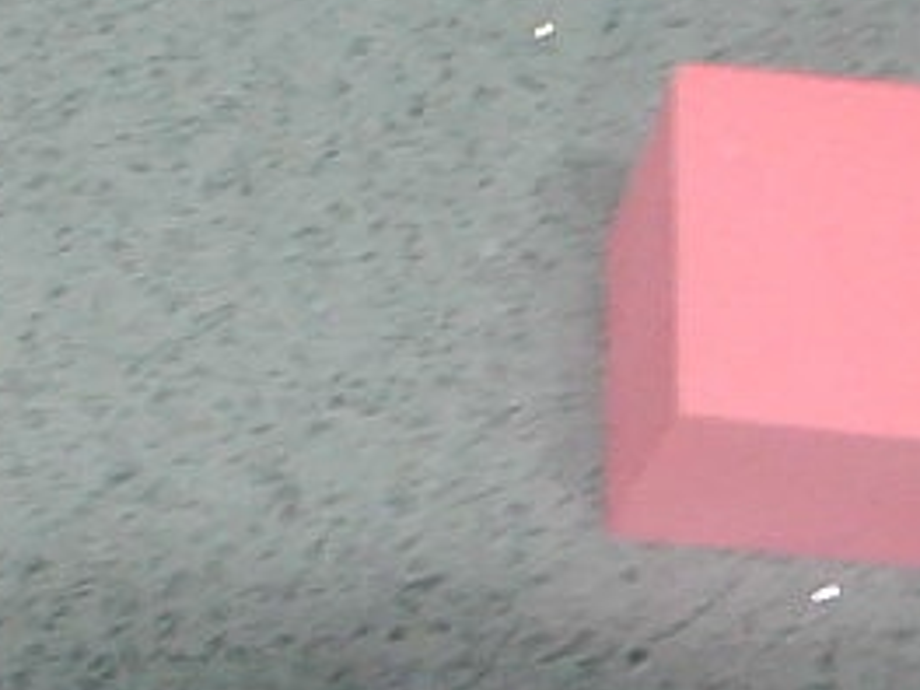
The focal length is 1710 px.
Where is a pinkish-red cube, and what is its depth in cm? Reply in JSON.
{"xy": [841, 359], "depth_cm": 25.3}
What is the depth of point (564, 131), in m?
0.34
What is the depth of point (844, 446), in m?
0.25
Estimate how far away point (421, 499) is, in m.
0.30
